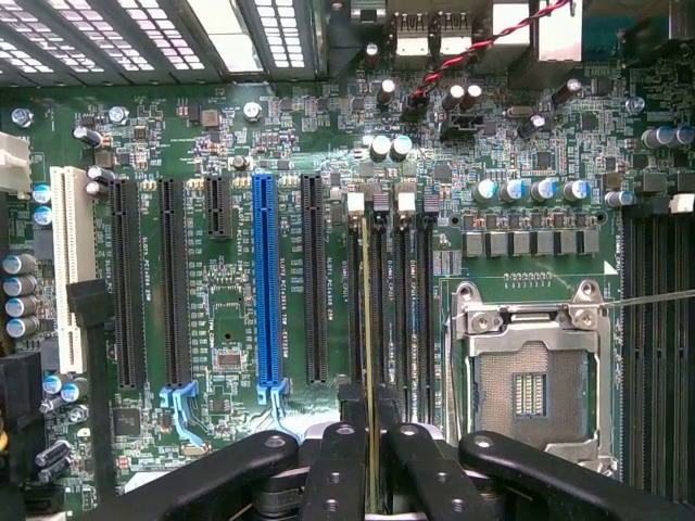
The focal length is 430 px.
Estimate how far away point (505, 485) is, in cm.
9.6
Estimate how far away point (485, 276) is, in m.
0.19
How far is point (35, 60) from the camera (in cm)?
16.2
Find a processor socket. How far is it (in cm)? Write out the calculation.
Position in the image: (529, 380)
Opposite edges: (466, 380), (610, 374)
Span in the image = √((610 - 466)² + (380 - 374)²) = 144 px
Actual span ≈ 6.7 cm
Distance = focal length · actual span / span in the image = 430 · 6.7 / 144 = 20.0 cm
